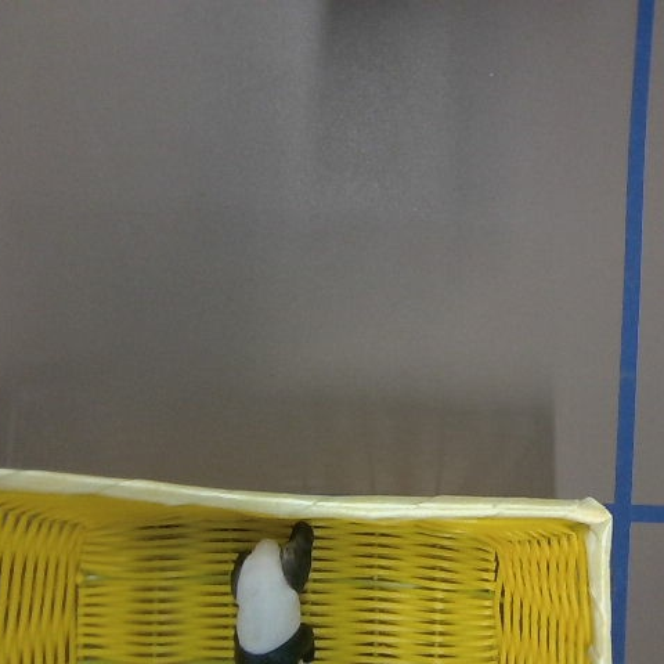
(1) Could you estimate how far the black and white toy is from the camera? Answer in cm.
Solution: Approximately 29.8 cm
